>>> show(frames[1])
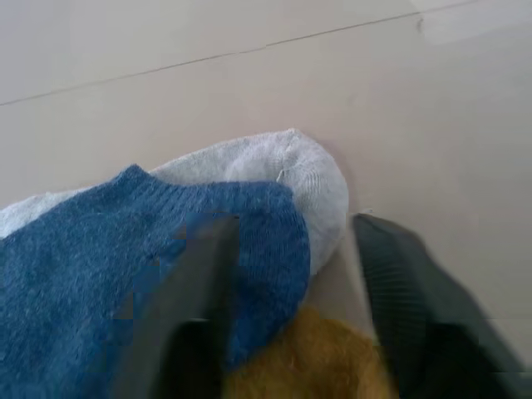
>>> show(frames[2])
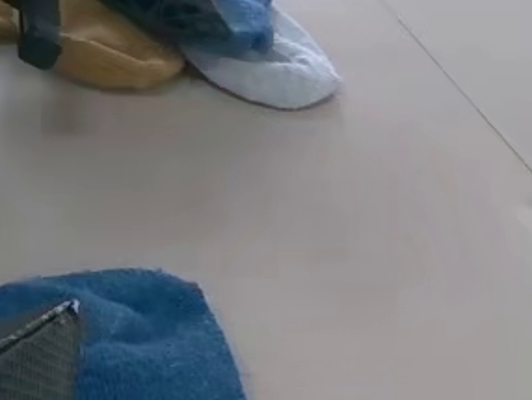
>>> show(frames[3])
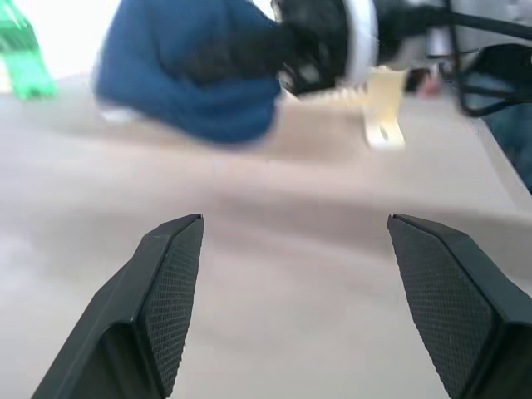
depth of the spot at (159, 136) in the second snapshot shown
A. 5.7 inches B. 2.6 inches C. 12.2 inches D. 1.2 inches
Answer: C.
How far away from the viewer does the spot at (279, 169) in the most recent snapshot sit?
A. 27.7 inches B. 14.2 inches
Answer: B.
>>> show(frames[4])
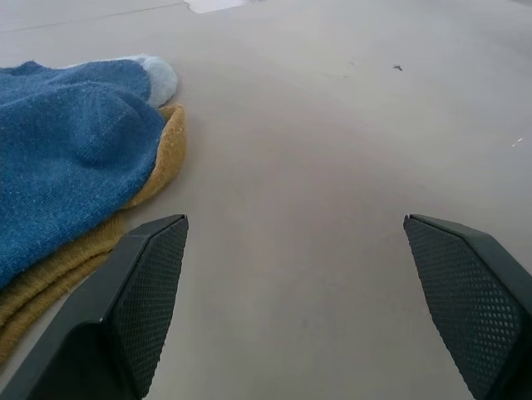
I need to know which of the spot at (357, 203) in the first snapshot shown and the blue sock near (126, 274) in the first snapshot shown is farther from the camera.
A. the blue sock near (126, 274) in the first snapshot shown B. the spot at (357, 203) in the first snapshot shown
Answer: B.
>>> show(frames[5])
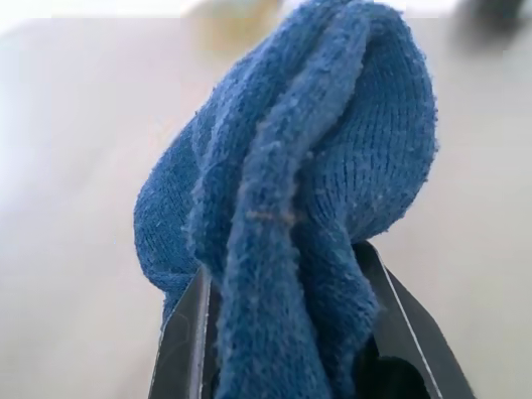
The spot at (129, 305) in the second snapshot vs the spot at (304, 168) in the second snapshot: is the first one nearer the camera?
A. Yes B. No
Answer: A.
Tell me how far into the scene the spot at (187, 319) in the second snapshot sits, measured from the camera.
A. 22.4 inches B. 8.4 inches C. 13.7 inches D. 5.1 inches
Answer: B.
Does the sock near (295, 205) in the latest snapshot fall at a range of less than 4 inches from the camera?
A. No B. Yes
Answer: B.
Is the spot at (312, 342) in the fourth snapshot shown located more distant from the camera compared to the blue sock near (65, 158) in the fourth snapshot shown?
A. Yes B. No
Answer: B.
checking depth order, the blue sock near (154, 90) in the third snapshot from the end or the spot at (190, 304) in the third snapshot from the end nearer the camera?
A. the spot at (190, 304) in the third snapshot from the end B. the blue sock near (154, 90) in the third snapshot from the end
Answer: A.
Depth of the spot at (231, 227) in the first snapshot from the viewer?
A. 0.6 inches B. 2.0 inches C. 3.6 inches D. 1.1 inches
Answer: C.
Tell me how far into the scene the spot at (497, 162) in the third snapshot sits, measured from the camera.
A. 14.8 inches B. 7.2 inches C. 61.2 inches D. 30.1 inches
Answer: A.
